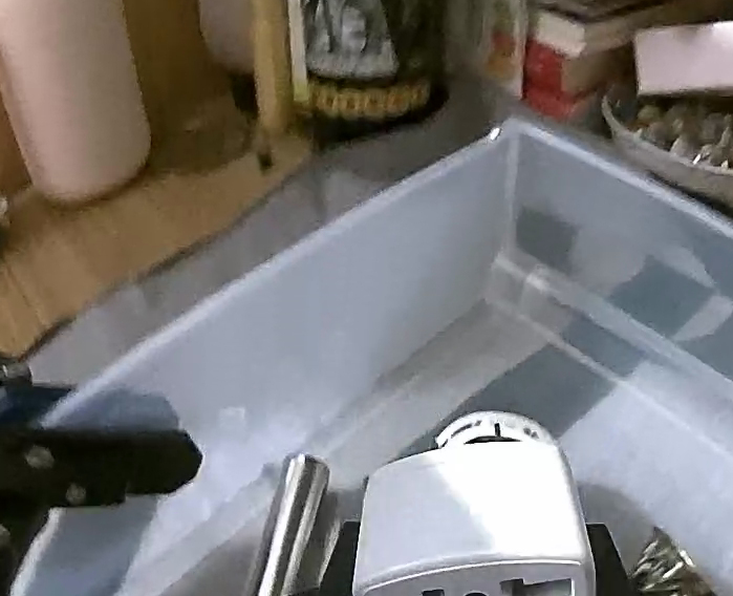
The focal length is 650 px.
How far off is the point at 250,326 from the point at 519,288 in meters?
0.121

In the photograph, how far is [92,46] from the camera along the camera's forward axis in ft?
1.062

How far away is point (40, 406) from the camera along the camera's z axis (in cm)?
14.6

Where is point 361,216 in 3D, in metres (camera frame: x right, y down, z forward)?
(-0.002, -0.024, 0.193)

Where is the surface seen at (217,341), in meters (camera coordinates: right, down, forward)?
(-0.041, 0.011, 0.173)

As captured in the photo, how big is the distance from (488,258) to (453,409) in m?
0.064

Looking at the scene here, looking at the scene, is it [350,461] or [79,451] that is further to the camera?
[350,461]

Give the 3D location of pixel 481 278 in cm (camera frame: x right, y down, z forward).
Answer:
(4.5, -0.8, 25.5)

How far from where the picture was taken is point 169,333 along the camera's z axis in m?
0.163

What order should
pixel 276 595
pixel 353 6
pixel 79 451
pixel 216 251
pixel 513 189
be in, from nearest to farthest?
pixel 79 451, pixel 276 595, pixel 513 189, pixel 353 6, pixel 216 251

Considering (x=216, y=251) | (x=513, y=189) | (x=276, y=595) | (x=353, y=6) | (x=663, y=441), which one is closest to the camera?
(x=276, y=595)

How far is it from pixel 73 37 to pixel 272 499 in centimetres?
27.0

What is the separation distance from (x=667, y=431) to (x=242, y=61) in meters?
0.368

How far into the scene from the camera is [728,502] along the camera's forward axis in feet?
0.609

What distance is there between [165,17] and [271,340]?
323 millimetres

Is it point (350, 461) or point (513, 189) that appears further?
point (513, 189)

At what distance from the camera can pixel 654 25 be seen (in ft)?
0.959

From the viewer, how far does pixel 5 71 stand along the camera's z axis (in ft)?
1.017

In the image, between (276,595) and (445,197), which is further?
(445,197)

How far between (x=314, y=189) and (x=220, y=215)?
6.3 centimetres

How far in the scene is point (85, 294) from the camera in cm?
31.3

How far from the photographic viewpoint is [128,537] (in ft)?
0.646

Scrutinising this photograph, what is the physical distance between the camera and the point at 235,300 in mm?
172
